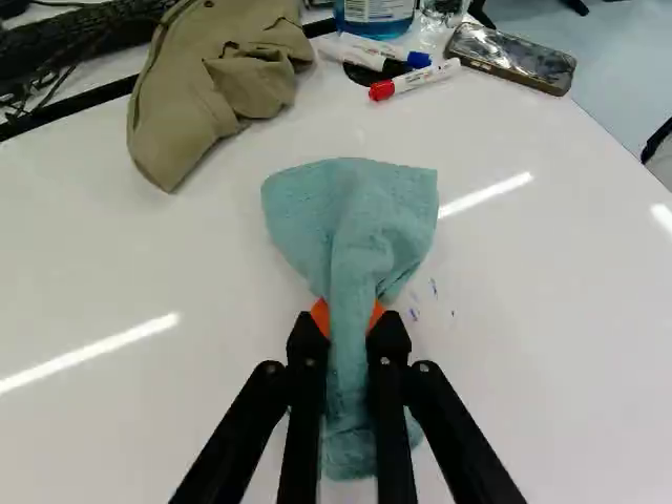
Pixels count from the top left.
**How far does the white table at pixel [537, 347] lie from the point of view of this shot in centimeters?**
19.6

**How far does point [569, 15] lie from the point of view of this shot in centimeters?**
178.8

**How far does point [586, 206] lie from the point of view of this shot in centimeters?**
24.4

**How far does point [386, 236] lie from the point of view of this shot in centimeters?**
15.0

**How far does point [170, 71] lie from the point of view of this shot in centimeters?**
28.6

